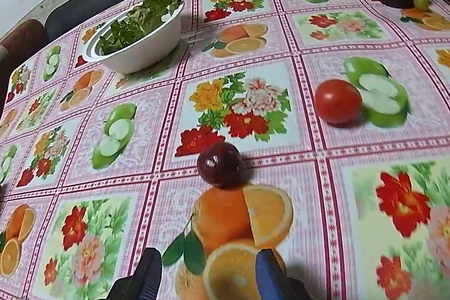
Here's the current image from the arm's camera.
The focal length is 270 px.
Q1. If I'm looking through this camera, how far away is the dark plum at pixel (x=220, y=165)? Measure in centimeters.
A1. It's 16.8cm away.

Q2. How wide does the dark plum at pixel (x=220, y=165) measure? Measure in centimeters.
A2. I'd estimate 2.9cm.

